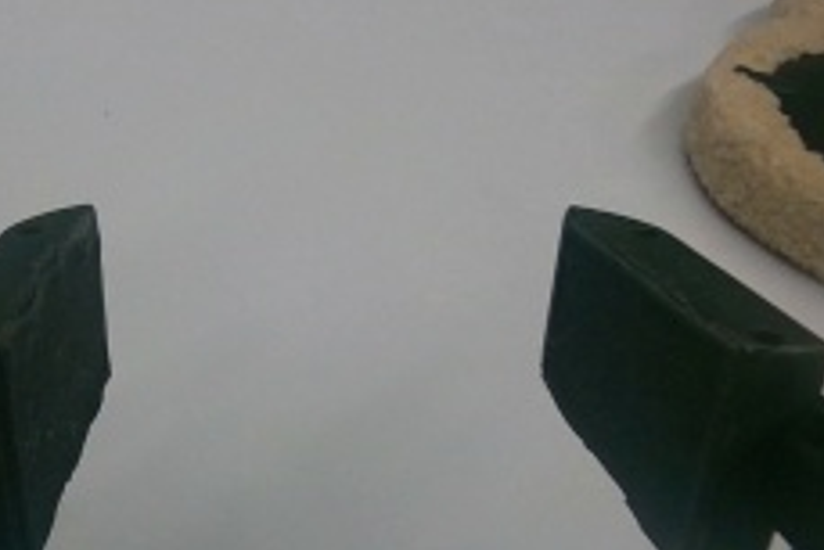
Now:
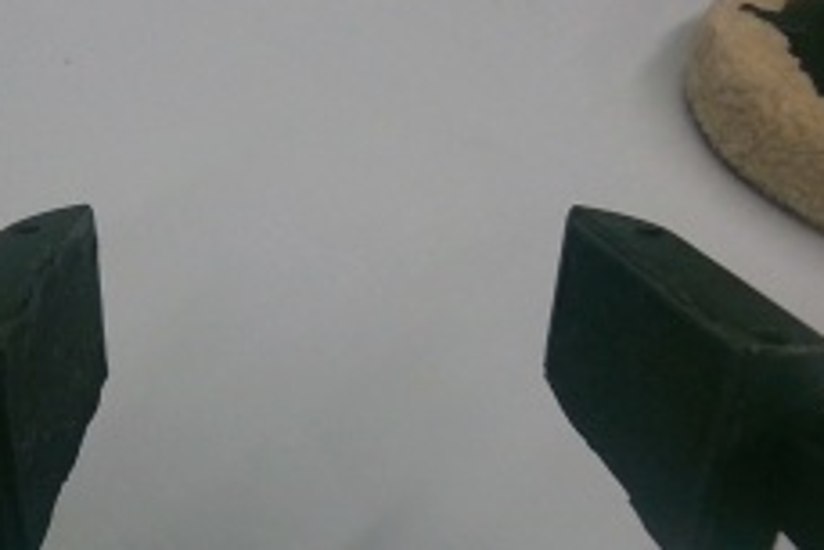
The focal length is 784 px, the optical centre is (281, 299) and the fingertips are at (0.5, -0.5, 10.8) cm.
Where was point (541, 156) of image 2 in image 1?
[543, 206]
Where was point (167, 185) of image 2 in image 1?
[181, 216]
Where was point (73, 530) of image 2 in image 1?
[77, 532]
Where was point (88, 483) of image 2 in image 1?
[91, 484]
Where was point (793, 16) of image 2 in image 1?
[785, 77]
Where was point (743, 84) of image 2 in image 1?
[735, 139]
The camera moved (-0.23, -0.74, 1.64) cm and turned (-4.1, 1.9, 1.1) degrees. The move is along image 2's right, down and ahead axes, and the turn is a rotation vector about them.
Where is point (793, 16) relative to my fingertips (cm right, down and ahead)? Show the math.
Same point in image 1: (785, 77)
Lens distortion: small
Without the rotation = (785, 77) rotated by (4.1, -1.9, -1.1) degrees = (755, 11)
Disparity in x = 755 - 793 = -38 px
Pixels from centre = 755 - 281 = 474 px
Depth = (focal length · move right - pixels from centre · move ahead) / disparity = (784 · (-0.23) - 474 · 1.64) / (-38) = (-180.32 - 777.36) / (-38) = -957.68 / (-38) = 25.2 cm
Right of the camera ≈ 16.7 cm
Down from the camera ≈ -9.2 cm
From the fingertips = (right, down, depth) - fingertips = (16.7, -9.2, 25.2) - (0.5, -0.5, 10.8) = (16.2, -8.7, 14.4) cm
Would closing now pinch that exact spot? no
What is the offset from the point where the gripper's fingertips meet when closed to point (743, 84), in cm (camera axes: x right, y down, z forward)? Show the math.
Same point in image 1: (735, 139)
Lens distortion: small
Without the rotation = (735, 139) rotated by (4.1, -1.9, -1.1) degrees = (705, 75)
Disparity in x = 705 - 743 = -38 px
Pixels from centre = 705 - 281 = 424 px
Depth = (focal length · move right - pixels from centre · move ahead) / disparity = (784 · (-0.23) - 424 · 1.64) / (-38) = (-180.32 - 695.36) / (-38) = -875.68 / (-38) = 23.0 cm
Right of the camera ≈ 13.7 cm
Down from the camera ≈ -6.4 cm
From the fingertips = (right, down, depth) - fingertips = (13.7, -6.4, 23.0) - (0.5, -0.5, 10.8) = (13.2, -5.9, 12.2) cm
Would closing now pinch that exact spot? no
